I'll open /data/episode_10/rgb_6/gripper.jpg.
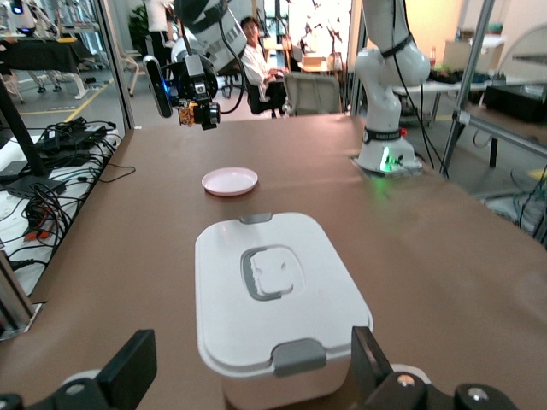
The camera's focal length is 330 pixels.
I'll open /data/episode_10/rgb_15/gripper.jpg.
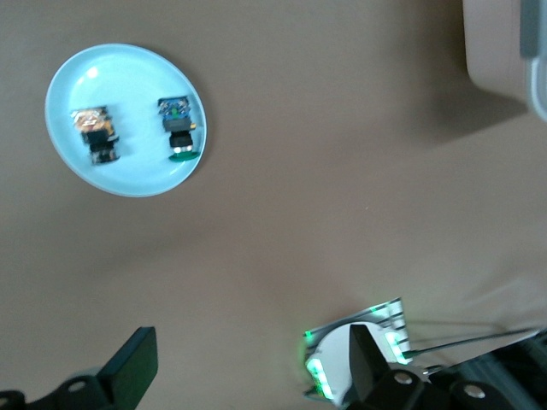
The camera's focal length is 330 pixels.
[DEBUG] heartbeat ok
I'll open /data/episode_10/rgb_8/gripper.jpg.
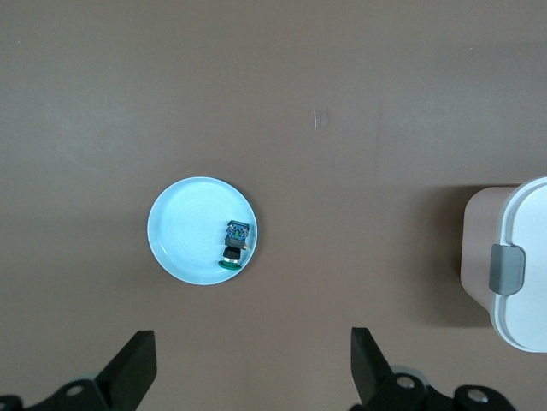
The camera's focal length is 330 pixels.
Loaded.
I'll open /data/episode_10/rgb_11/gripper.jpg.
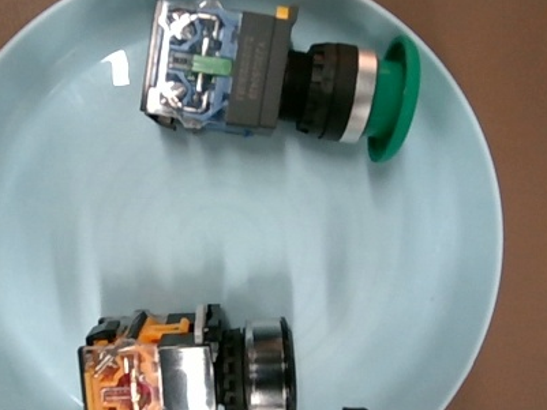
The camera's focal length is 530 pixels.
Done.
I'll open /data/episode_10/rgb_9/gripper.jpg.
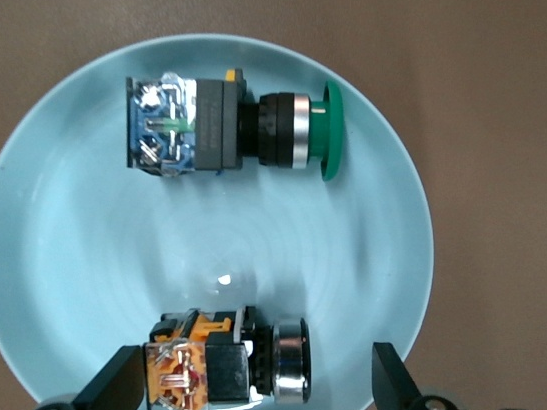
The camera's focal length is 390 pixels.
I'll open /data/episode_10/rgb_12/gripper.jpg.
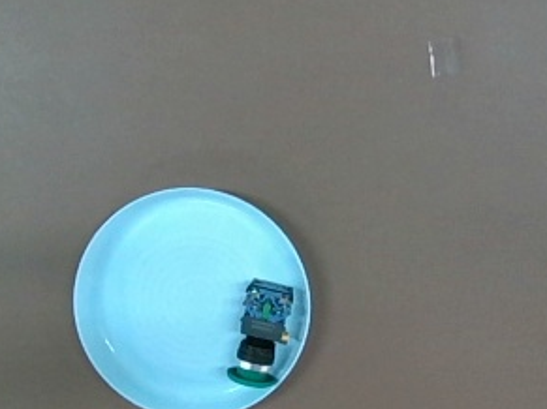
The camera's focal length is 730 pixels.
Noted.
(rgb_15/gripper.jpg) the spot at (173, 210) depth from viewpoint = 48.1 centimeters.
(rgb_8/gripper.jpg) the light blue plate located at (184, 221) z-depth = 57.1 centimeters.
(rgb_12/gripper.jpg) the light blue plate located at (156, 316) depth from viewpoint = 59.5 centimeters.
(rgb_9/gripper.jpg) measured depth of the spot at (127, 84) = 13.8 centimeters.
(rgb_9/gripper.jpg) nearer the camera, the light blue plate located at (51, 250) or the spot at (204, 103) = The spot at (204, 103).
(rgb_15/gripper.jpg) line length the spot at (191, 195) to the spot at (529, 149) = 53.9 centimeters.
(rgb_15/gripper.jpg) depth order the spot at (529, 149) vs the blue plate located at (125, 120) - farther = The spot at (529, 149).
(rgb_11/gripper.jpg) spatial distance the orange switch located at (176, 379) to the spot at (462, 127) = 11.9 centimeters.
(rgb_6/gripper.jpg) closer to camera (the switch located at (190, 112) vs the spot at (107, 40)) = The switch located at (190, 112).
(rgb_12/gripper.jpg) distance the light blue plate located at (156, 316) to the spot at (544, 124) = 34.1 centimeters.
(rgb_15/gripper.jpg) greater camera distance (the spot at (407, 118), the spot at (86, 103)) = The spot at (407, 118).
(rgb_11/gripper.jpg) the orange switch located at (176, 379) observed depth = 15.2 centimeters.
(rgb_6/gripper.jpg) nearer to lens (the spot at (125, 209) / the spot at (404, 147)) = The spot at (125, 209).
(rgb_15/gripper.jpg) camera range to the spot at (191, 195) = 47.6 centimeters.
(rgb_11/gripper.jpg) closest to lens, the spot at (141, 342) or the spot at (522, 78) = The spot at (141, 342).
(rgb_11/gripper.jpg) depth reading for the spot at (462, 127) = 17.6 centimeters.
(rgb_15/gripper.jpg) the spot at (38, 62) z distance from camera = 37.9 centimeters.
